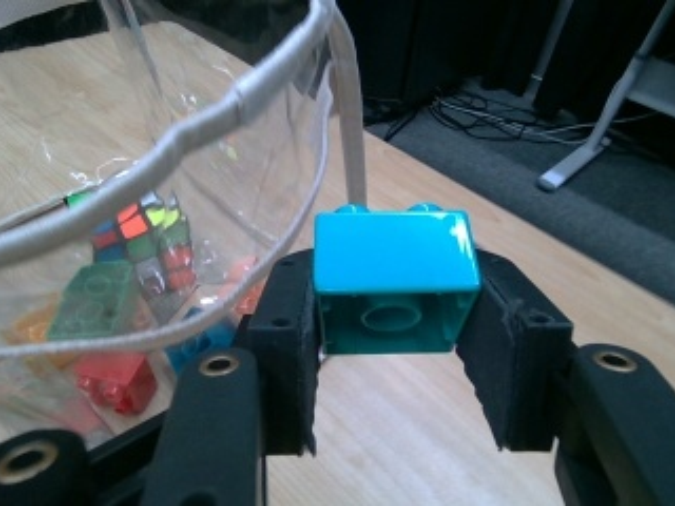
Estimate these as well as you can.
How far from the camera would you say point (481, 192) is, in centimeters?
151.1cm

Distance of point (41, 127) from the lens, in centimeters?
43.9cm

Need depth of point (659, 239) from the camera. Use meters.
1.421m

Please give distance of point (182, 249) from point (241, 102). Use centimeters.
19.9cm

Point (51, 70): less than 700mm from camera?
yes

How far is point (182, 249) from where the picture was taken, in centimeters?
29.9cm

